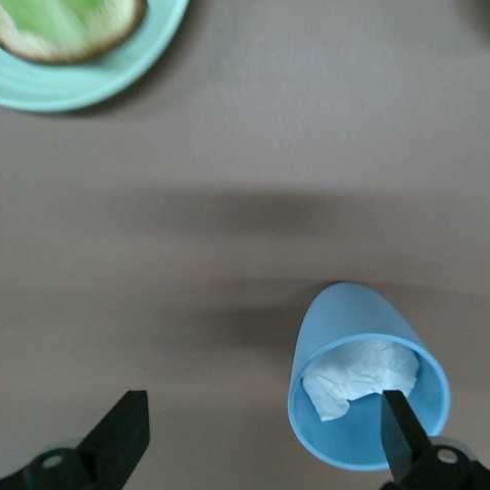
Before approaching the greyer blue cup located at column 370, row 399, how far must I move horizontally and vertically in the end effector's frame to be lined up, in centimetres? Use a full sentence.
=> The alignment correction needed for the greyer blue cup located at column 370, row 399 in the gripper's own frame is 6.0 centimetres to the right and 3.9 centimetres down.
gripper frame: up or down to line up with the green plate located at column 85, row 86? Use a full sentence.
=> In gripper coordinates, pointing straight at the green plate located at column 85, row 86 requires the gripper to move up.
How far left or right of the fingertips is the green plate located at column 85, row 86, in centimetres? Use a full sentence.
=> Relative to the jaws, the side-to-side position of the green plate located at column 85, row 86 is 11.6 centimetres to the left.
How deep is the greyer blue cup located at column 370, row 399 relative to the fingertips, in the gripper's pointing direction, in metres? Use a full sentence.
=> Ignoring sideways offset, the greyer blue cup located at column 370, row 399 is ahead of the fingertips along the tool axis by 0.080 metres.
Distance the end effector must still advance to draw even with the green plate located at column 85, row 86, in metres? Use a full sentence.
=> Projected onto the approach axis, the distance from the fingertips to the green plate located at column 85, row 86 comes to 0.089 metres.
